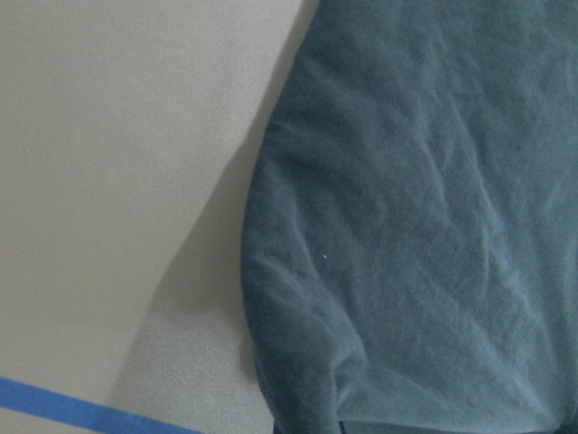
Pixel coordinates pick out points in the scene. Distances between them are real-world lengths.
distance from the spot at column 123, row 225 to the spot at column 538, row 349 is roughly 248 mm
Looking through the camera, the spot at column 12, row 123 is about 124 mm away.
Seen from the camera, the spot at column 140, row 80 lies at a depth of 136 mm.
